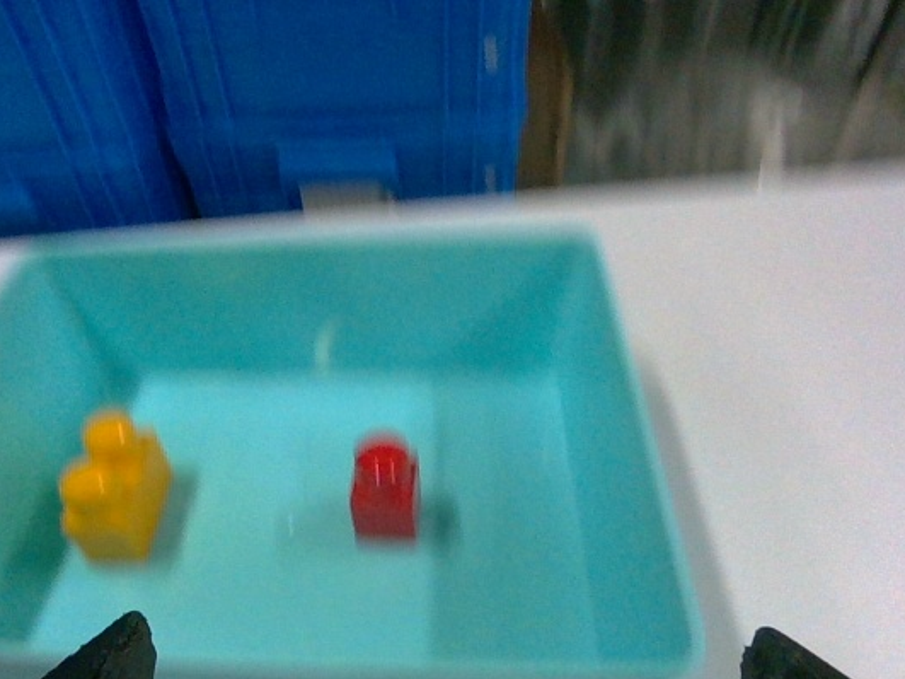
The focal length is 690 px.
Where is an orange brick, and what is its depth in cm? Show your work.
Pixel: (113, 492)
Edge pixels: (91, 560), (134, 427)
Apparent size = √((134 - 91)² + (560 - 427)²) = 140 px
Physical size ≈ 7.0 cm
Depth = focal length · physical size / apparent size = 690 · 7.0 / 140 = 34.5 cm
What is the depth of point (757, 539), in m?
0.322
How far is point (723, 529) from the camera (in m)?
0.327
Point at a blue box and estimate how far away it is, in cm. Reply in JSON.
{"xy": [629, 425], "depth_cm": 27.0}
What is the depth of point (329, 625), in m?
0.314
